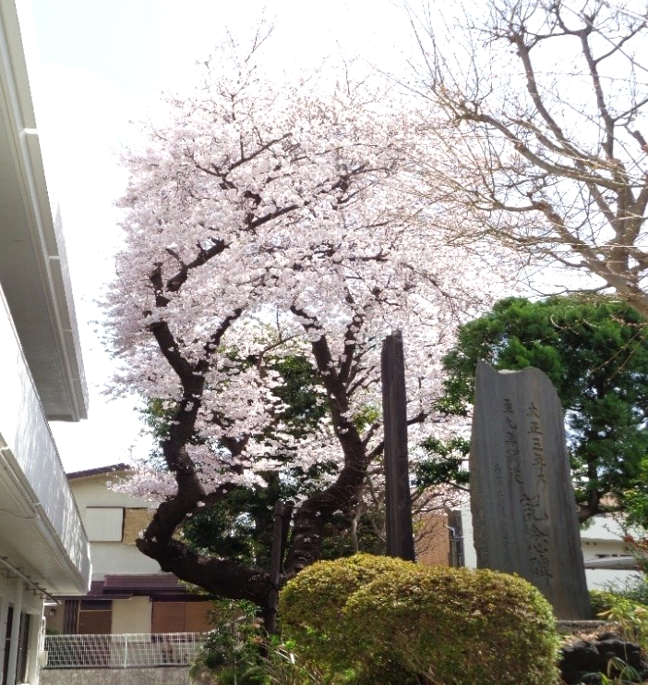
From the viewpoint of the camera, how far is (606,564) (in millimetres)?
14771

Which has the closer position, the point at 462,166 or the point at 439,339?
the point at 462,166

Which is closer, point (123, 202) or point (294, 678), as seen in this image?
point (294, 678)

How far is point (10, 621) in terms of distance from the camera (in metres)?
12.2

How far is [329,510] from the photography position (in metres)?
13.9

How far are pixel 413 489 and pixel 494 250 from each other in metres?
6.30

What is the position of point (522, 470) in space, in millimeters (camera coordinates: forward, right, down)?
(8246, 1957, 1253)

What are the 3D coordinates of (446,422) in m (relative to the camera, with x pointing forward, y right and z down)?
(14.90, 2.18, 1.41)

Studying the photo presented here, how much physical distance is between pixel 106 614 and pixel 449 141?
897 inches

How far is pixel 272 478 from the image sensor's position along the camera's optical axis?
18777 mm

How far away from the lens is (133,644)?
757 inches

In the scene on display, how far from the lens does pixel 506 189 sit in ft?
22.8

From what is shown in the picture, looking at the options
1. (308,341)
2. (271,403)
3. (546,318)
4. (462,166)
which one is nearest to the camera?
(462,166)

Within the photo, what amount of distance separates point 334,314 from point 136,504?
17.0 meters

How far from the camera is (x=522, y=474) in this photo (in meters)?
8.23

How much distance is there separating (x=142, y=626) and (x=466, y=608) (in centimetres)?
2285

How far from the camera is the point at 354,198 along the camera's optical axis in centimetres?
1372

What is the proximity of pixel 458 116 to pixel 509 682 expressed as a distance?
4.24 metres

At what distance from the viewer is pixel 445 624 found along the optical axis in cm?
524

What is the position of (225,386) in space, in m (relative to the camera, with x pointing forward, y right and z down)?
(16.03, -1.88, 0.85)

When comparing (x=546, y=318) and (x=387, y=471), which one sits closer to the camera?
(x=387, y=471)

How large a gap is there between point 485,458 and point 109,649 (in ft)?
45.5

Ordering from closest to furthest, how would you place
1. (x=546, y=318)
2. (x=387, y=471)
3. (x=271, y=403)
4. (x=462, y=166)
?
(x=462, y=166) < (x=387, y=471) < (x=546, y=318) < (x=271, y=403)
